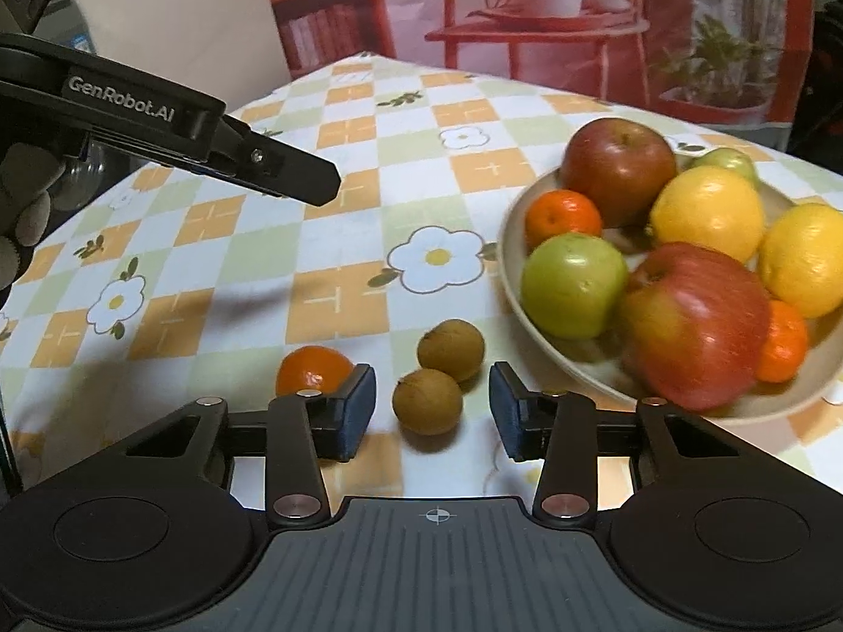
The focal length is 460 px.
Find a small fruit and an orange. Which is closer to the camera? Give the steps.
Small fruit: pixel (451, 347), depth ≈ 18.2 cm
Orange: pixel (787, 344), depth ≈ 14.5 cm
Compare the depths: 14.5 < 18.2
Closer to the camera: orange
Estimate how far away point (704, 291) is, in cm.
13.1
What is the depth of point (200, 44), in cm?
99.8
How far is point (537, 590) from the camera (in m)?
0.042
